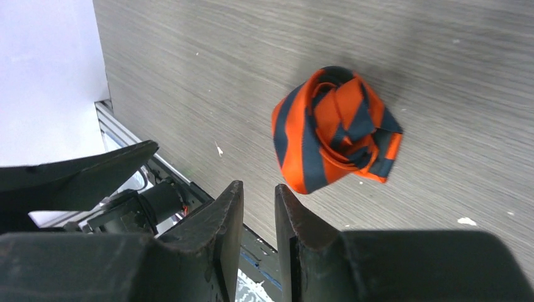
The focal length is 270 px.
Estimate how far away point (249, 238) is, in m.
0.415
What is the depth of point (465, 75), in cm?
17.1
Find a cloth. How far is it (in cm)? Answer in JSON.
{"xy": [338, 130], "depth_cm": 18.2}
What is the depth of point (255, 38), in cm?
26.4
